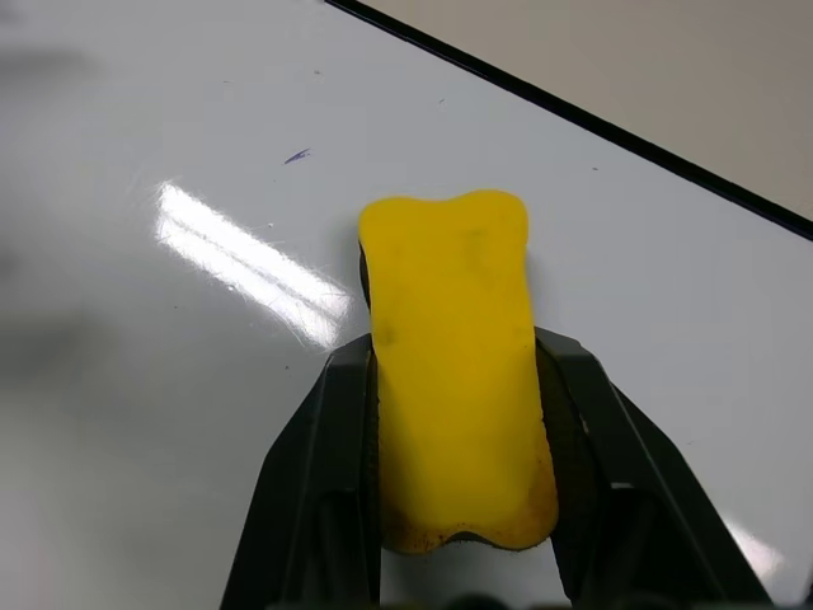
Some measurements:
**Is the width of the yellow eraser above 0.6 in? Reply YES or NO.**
YES.

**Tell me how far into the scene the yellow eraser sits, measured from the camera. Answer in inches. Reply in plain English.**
The depth is 3.2 in.

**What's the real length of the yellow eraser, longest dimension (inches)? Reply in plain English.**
Roughly 2.4 in at its longest.

